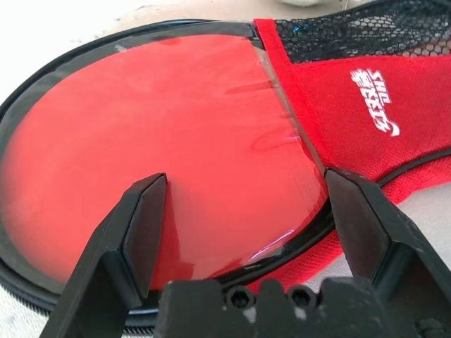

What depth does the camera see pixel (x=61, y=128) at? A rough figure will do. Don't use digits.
Fifteen centimetres.
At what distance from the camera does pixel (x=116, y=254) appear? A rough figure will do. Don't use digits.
Eight centimetres.
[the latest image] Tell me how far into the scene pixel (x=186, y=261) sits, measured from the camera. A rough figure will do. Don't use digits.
Eleven centimetres.
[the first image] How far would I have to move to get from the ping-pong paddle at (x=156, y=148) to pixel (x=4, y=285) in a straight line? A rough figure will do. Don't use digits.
Eight centimetres.
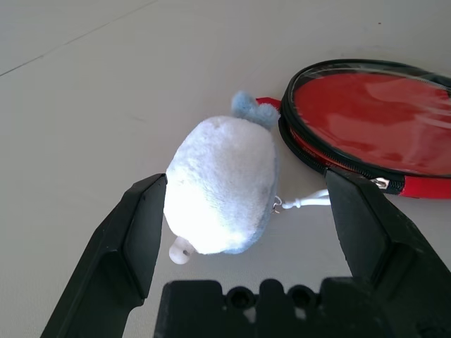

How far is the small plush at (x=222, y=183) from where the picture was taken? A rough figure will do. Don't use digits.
Sixteen centimetres.
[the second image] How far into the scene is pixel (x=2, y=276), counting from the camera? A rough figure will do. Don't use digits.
Eighteen centimetres.
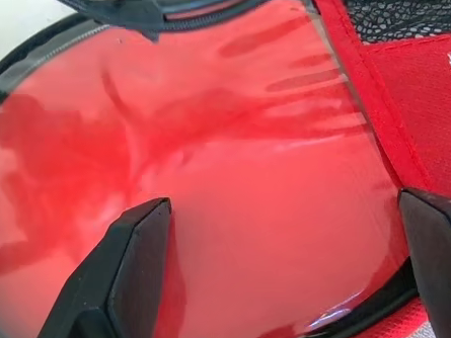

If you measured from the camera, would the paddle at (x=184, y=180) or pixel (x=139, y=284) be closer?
Pixel (x=139, y=284).
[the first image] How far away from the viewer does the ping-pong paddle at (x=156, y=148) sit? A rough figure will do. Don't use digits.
Fourteen centimetres.
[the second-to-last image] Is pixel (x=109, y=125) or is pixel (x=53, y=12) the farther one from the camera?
Pixel (x=53, y=12).
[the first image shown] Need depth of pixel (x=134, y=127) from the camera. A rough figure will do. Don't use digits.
Fifteen centimetres.
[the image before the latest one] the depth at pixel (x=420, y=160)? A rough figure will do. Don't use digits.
Twenty-three centimetres.
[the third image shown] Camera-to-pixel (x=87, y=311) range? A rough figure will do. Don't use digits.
Eight centimetres.
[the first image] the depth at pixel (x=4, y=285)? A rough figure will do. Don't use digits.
Eleven centimetres.
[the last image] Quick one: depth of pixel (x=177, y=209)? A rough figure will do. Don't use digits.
Fourteen centimetres.
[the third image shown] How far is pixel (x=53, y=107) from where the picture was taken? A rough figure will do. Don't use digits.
Seventeen centimetres.
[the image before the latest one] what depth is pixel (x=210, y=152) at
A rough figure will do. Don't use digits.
Seventeen centimetres.
